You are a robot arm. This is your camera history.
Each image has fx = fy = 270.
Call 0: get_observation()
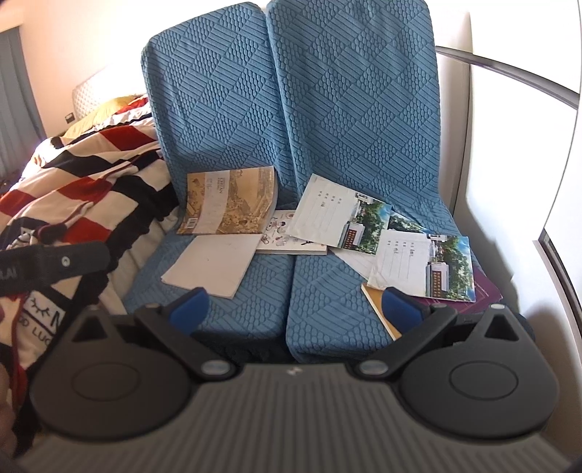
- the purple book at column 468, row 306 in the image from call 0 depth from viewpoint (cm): 36
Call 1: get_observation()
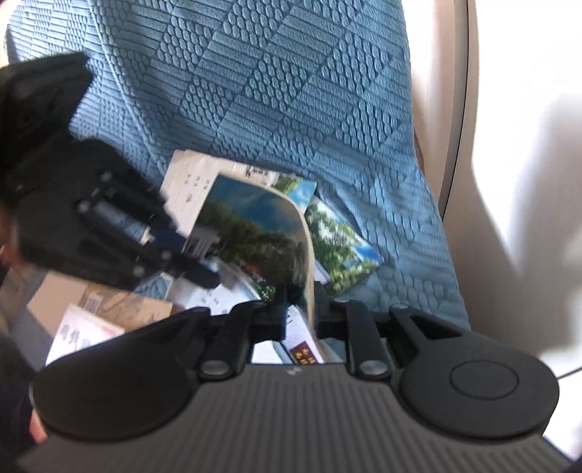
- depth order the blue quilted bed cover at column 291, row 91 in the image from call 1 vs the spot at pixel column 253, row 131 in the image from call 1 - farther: spot at pixel column 253, row 131 in the image from call 1
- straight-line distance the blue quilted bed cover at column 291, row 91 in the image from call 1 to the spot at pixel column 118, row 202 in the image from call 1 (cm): 19
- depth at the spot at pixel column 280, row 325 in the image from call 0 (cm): 41
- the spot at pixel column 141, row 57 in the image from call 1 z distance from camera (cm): 23
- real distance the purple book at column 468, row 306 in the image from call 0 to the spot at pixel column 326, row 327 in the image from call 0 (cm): 24
